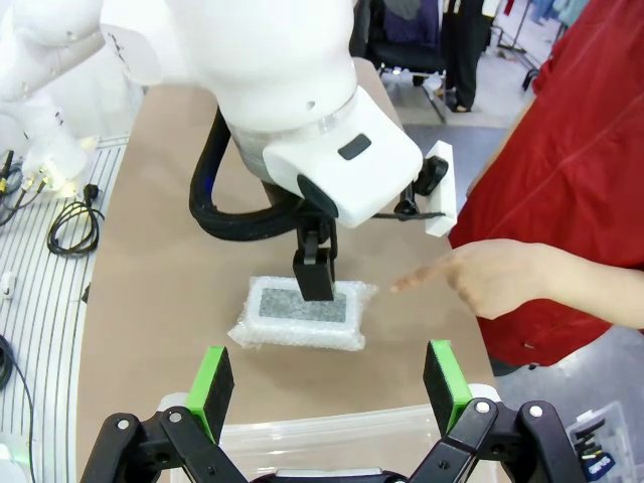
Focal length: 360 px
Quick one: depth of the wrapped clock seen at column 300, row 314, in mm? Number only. 451
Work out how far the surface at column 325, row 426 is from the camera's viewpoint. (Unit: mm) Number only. 422
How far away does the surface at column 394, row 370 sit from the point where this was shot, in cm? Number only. 46.8
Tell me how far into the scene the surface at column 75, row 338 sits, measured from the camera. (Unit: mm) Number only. 585
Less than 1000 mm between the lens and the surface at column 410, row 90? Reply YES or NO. NO
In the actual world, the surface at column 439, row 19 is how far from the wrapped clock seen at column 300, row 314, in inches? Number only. 97.3
